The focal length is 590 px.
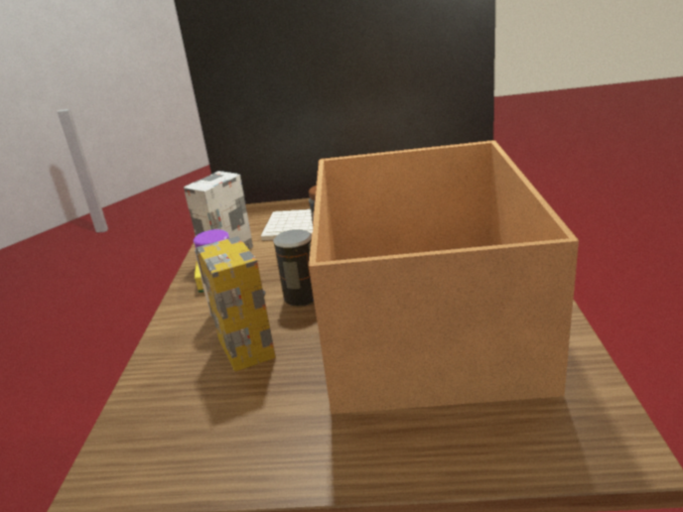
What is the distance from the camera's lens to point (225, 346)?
2.931 feet

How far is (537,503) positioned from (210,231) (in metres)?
0.633

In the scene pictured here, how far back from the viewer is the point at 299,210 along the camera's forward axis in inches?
54.68

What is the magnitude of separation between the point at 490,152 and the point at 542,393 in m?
0.439

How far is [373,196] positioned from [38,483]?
1.399m

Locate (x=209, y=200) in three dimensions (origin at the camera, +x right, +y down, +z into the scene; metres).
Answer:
(-0.254, -0.106, 1.143)

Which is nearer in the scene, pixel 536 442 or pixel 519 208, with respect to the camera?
pixel 536 442

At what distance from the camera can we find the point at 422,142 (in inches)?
59.95

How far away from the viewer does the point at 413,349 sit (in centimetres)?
72.8

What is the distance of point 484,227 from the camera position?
1085 millimetres

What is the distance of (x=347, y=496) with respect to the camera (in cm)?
65.1

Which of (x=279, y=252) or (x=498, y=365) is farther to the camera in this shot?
(x=279, y=252)

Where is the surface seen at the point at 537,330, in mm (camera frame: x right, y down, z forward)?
(235, 90, 716)

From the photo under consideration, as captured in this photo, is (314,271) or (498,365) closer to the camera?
(314,271)

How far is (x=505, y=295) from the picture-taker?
27.32 inches

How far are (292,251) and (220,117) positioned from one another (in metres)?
0.667

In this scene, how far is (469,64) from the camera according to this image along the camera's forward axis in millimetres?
1437
